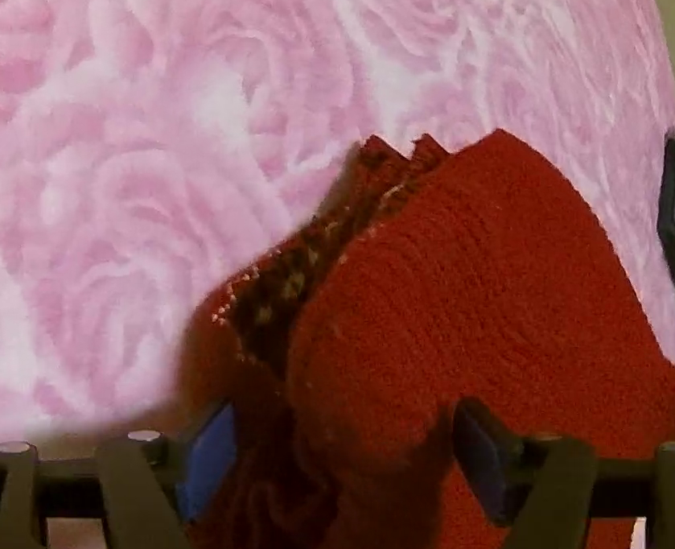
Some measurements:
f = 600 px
Q: Tell me if the red knitted garment @ <466, 298> is beyond 80 mm from the camera. True or false?
A: true
Q: Any idea how far the pink rose-patterned bedspread @ <39, 32> is from the red knitted garment @ <466, 298>? Roughly is fine.
A: 146 mm
Q: Kindly provide the distance between the point at <179, 30> and the point at <182, 284>. Roughly is fine.
A: 86 mm
Q: Depth reading at the pink rose-patterned bedspread @ <39, 32>? Roughly is fine.
A: 152 mm
Q: How far back from the lens is the point at <115, 432>? Roughly is fine.
A: 159 mm
